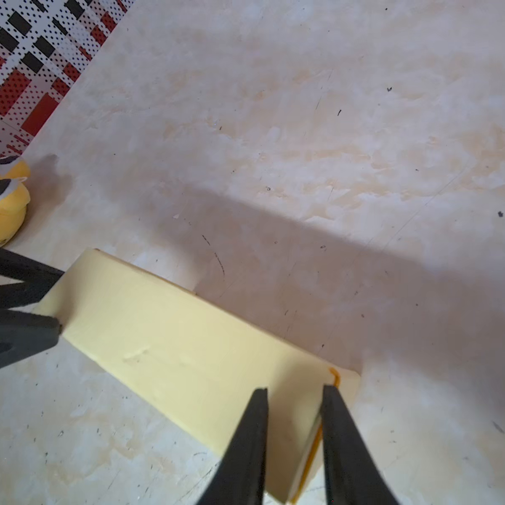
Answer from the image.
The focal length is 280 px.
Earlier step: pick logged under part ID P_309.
how much do i slide the jaws over and up or down so they're lined up on the point at [180, 341]
In cm, please.
left by 4.7, then up by 0.2
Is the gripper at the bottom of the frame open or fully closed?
Partly open
What's the camera's distance to the point at [180, 341] (cm)? Number only.
11.9
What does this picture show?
A pale yellow rectangular object lies on a speckled, marbled surface, with dark gripper fingers at one end and another dark tool at the other.
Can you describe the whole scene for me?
A flat, pale yellow rectangular object with an orange line near one end sits on a light, mottled surface scattered with dark specks. Black gripper fingers reach in from the bottom, and another set of black jaws touches the object from the left. A red, black and white patterned material fills the top left corner, with part of a bright yellow item just below it.
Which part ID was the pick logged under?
The pick was logged under part ID P_309.
